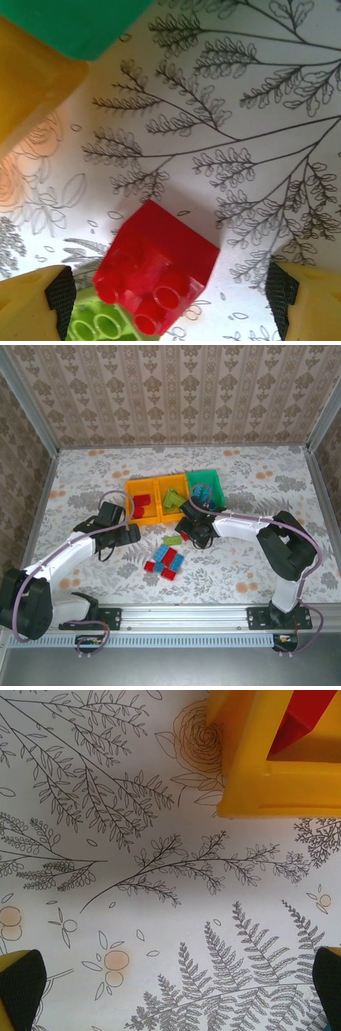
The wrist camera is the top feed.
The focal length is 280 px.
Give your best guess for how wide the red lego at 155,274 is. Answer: Close to 33mm.
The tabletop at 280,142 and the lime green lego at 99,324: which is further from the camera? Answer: Farther: the lime green lego
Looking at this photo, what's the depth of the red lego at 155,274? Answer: I'd estimate 90mm.
